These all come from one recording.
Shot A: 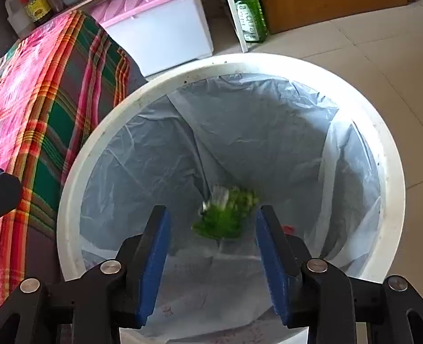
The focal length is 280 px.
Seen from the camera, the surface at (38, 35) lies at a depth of 383 millimetres.
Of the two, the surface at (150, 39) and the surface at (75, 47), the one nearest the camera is the surface at (75, 47).
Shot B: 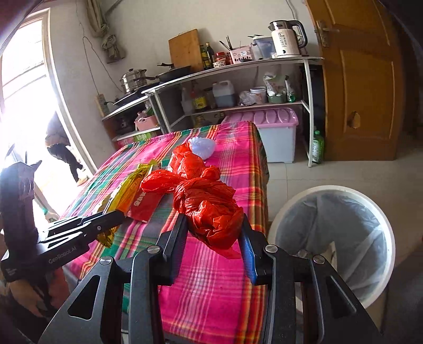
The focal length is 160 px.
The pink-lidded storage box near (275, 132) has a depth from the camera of 948 millimetres.
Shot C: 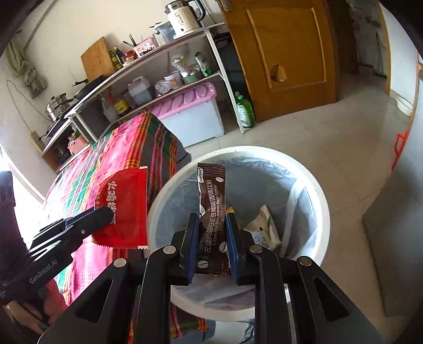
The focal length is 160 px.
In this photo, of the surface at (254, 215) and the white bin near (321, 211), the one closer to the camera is the white bin near (321, 211).
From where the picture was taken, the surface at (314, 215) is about 161 millimetres away.
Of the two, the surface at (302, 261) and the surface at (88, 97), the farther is the surface at (88, 97).
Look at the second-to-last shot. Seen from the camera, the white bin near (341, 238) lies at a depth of 259 millimetres.
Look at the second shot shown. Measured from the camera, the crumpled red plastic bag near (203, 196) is 118 millimetres away.
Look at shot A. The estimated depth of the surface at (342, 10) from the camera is 946 millimetres.
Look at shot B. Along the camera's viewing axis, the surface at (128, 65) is 1287 millimetres out.
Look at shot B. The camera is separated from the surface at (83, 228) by 115 millimetres.
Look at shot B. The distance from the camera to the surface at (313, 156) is 957 millimetres.
